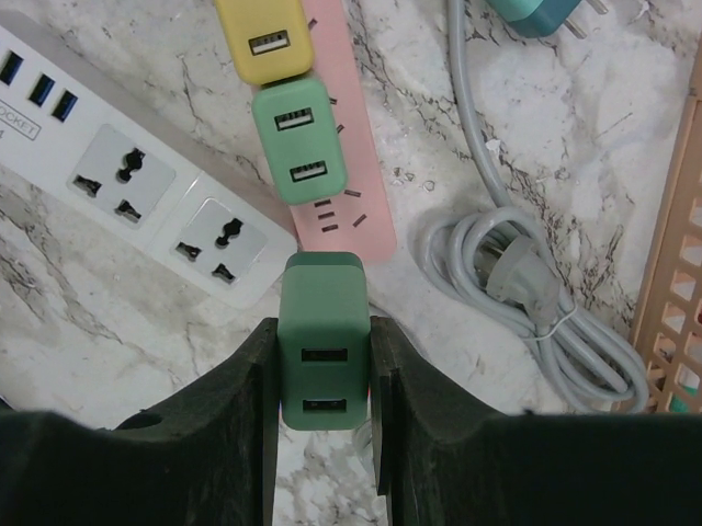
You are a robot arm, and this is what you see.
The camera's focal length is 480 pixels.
**Question:** Quick one: point (298, 155) or point (337, 99), which is farther out from the camera? Reply in plain English.
**Answer:** Of point (337, 99) and point (298, 155), the more remote from the camera is point (337, 99).

**Question:** Out of point (94, 138) and point (264, 329), which one is the farther away? Reply in plain English.
**Answer:** Of point (94, 138) and point (264, 329), the one farther from the camera is point (94, 138).

**Question:** I want to know how far point (661, 316) is from the camera. [cm] Reply in plain English.
**Answer:** The distance from the camera to point (661, 316) comes out to 27.2cm.

